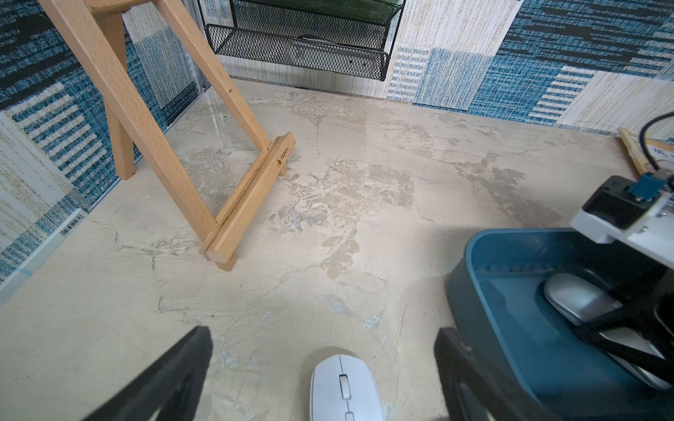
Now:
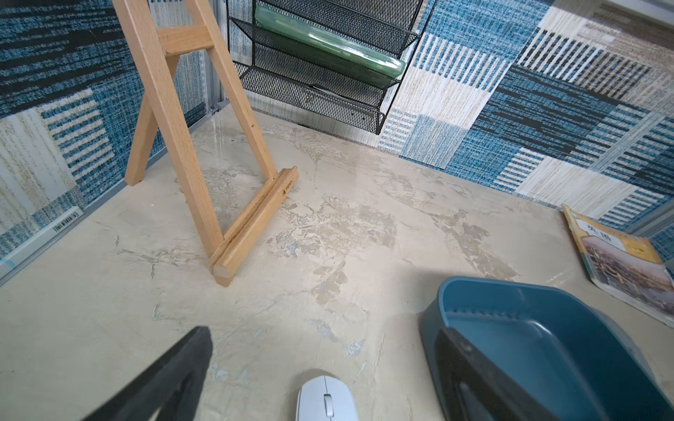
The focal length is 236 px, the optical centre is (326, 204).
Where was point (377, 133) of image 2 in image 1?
[382, 79]
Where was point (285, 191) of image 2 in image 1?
[281, 161]
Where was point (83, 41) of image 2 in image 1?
[37, 28]
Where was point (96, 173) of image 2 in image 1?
[92, 172]
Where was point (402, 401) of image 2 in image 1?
[430, 373]
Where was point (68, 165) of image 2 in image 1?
[59, 168]
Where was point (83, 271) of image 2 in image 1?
[85, 271]
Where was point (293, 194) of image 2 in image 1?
[294, 163]
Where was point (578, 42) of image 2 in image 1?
out of view
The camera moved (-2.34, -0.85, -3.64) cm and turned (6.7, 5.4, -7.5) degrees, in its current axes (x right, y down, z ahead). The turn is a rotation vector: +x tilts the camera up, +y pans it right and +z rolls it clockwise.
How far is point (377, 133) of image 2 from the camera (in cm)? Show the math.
Match in image 1: (382, 79)
Lens distortion: small, but non-square pixels can throw off triangulation
Estimated depth: about 48.1 cm
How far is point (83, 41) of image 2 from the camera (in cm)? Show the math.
Match in image 1: (37, 28)
Lens distortion: small, but non-square pixels can throw off triangulation
Estimated depth: about 29.6 cm
